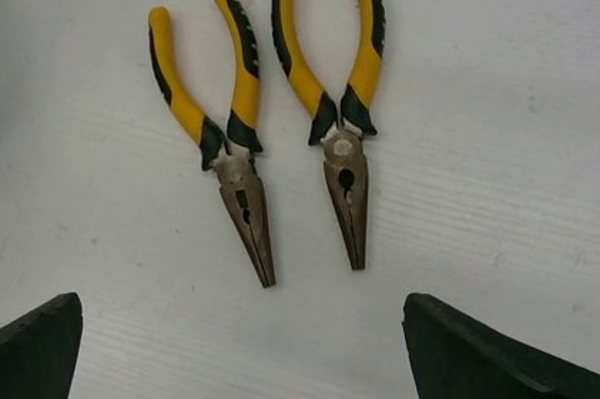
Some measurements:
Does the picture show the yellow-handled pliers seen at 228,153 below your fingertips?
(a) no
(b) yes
a
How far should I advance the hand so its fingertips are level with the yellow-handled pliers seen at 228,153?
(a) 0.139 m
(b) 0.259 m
a
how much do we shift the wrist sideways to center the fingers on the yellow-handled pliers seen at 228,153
0.006 m to the left
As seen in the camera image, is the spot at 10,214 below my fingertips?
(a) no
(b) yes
a
